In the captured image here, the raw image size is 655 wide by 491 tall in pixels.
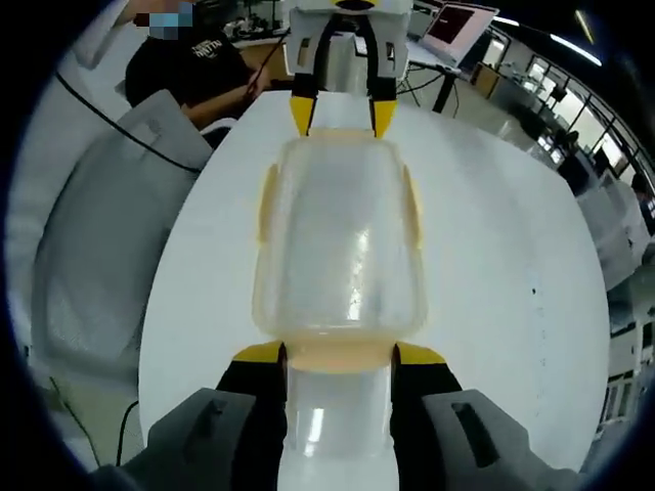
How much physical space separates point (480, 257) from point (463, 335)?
0.401 feet

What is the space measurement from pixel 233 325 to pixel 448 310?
252 millimetres

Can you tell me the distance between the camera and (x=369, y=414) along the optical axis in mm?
176

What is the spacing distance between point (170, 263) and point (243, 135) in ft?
0.897

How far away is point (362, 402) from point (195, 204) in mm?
343

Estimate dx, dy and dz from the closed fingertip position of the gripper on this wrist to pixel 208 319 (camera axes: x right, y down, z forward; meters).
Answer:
(-0.156, 0.026, 0.079)

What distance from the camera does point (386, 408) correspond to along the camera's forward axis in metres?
0.180

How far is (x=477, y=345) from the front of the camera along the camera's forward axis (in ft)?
0.700

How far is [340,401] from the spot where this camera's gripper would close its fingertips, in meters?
0.116

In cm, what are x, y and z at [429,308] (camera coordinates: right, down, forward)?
(11.1, 7.1, 23.3)

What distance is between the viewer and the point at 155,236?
0.254 m

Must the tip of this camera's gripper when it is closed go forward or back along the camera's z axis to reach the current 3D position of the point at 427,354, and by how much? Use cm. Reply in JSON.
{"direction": "back", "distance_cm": 4.1}

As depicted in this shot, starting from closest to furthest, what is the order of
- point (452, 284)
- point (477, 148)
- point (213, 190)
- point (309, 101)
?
point (309, 101), point (452, 284), point (213, 190), point (477, 148)

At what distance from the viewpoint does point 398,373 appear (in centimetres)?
7.8

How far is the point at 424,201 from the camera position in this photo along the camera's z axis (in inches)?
12.08

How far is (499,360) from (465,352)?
0.071 m

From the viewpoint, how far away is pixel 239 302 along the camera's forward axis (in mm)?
220

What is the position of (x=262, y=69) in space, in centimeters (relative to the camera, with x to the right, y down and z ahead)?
(-27.0, -66.4, 55.9)

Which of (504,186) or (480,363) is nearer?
(480,363)

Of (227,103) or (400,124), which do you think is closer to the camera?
(400,124)

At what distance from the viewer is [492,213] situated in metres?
0.316

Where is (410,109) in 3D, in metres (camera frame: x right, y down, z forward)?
(0.197, -0.363, 0.457)

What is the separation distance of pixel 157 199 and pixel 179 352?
0.236m

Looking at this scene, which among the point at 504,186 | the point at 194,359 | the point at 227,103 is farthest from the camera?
the point at 227,103

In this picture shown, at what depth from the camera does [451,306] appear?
236 mm

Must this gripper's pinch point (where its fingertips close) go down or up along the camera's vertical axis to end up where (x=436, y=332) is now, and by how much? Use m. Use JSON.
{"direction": "down", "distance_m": 0.044}

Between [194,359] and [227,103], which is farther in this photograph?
[227,103]
